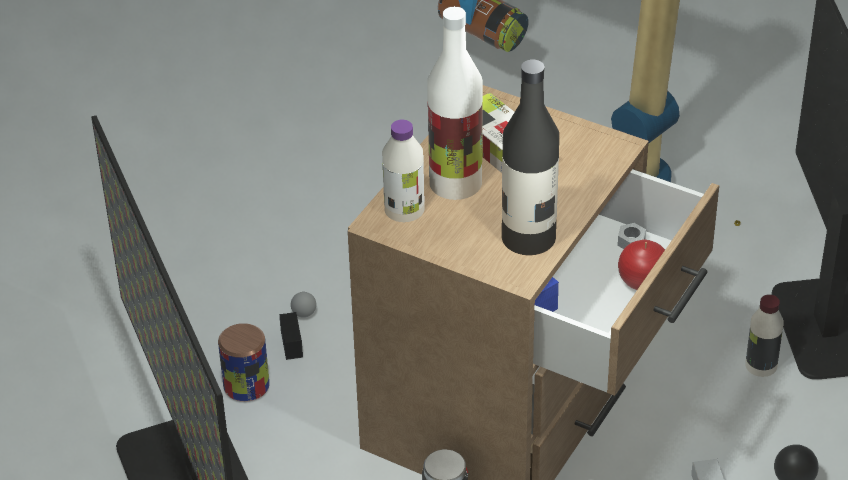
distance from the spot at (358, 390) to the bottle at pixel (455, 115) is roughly 1.7 ft
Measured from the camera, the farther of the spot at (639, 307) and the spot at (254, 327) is the spot at (254, 327).
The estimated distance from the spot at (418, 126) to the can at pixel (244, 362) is 2.4 ft.
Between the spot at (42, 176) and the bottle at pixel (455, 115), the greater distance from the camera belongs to the spot at (42, 176).
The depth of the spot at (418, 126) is 12.4 ft.
